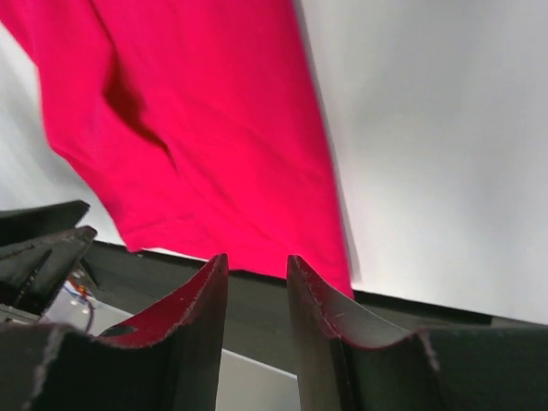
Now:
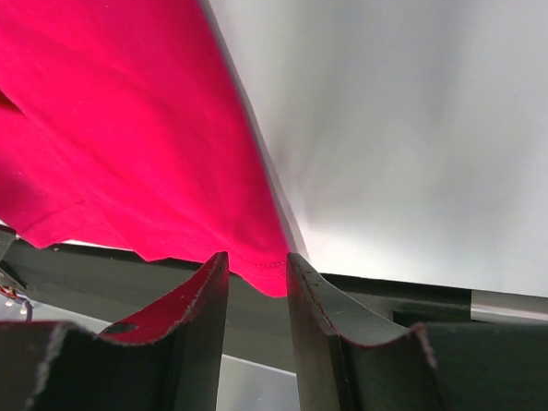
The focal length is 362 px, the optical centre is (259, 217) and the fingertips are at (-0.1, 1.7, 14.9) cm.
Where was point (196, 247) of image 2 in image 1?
[271, 261]
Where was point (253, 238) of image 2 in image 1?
[324, 256]
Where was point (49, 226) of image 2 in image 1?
[145, 234]
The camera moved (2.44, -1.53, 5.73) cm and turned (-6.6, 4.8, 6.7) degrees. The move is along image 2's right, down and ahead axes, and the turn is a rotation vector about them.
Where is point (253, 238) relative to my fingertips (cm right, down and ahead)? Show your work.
Match in image 1: (324, 256)
Lens distortion: small
Without the rotation = (324, 256) rotated by (6.6, -4.8, -6.7) degrees = (295, 208)
Parallax in x = 295 - 253 = 42 px
Pixels from centre = 295 - 259 = 36 px
Depth = (focal length * move right - pixels from centre * move ahead) / parallax = (362 * 2.44 - 36 * 5.73) / 42 = (883.28 - 206.28) / 42 = 677 / 42 = 16.1 cm
Right of the camera = (x - centre x) * depth / focal length = (253 - 259) * 16.1 / 362 = -0.3 cm
Down from the camera = (y - centre y) * depth / focal length = (238 - 217) * 16.1 / 362 = 0.9 cm
From the fingertips = (right, down, depth) - fingertips = (-0.3, 0.9, 16.1) - (-0.1, 1.7, 14.9) = (-0.2, -0.8, 1.2) cm
Between the fingers? maybe
